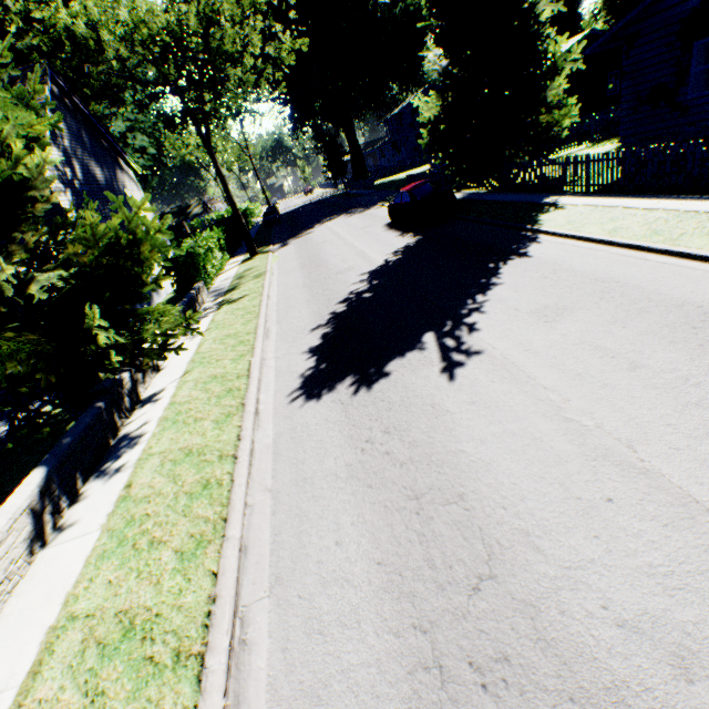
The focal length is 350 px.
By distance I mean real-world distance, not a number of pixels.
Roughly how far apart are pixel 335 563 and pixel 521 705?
1833mm

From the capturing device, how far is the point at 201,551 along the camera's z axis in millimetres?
4125

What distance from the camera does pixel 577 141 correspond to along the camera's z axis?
2253 cm

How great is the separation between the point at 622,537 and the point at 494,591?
120 cm

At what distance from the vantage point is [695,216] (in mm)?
8094

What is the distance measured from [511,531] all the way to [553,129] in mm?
17075

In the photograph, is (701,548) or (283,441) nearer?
(701,548)

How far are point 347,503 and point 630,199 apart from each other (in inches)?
479

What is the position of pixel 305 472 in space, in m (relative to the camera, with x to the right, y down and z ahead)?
(-0.68, 1.63, 4.89)

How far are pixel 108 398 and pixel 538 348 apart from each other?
327 inches

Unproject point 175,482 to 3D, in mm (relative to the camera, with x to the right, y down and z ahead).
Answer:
(-2709, 1937, 5367)

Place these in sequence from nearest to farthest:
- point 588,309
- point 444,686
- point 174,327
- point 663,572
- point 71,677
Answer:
point 444,686 → point 663,572 → point 71,677 → point 588,309 → point 174,327

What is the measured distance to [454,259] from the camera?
428 inches

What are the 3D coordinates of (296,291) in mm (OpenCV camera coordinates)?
(-2160, -2324, 13164)

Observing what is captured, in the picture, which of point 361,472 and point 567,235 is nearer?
point 361,472

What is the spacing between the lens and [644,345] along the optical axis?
199 inches

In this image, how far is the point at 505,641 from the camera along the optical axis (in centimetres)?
269

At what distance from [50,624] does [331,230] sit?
2289cm

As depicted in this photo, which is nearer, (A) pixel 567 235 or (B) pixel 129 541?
(B) pixel 129 541

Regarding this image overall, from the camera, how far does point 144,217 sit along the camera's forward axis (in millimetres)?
6895

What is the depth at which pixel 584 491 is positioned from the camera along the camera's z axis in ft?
11.5

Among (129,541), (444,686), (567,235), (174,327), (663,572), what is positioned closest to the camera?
(444,686)

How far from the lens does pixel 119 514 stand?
512 cm
